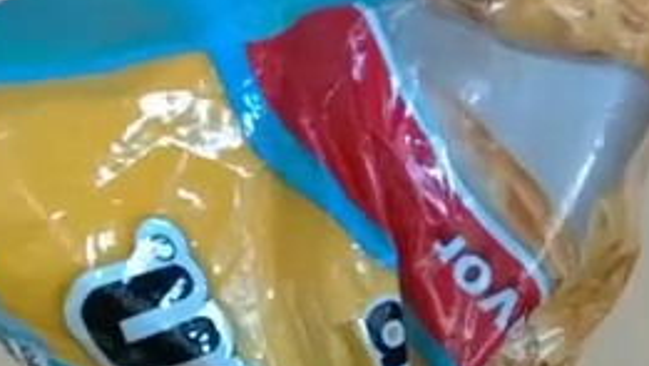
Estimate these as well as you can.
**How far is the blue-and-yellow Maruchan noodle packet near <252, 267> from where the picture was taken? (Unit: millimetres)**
Roughly 89 mm from the viewpoint.

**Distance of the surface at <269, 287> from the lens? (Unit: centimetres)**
That's 8.9 cm.

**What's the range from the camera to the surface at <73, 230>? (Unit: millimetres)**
Roughly 86 mm.

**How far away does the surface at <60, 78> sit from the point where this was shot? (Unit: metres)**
The depth is 0.090 m.

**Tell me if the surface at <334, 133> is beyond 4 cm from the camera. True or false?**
True

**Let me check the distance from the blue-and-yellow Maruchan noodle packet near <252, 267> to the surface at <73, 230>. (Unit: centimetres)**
It's about 2.0 cm.

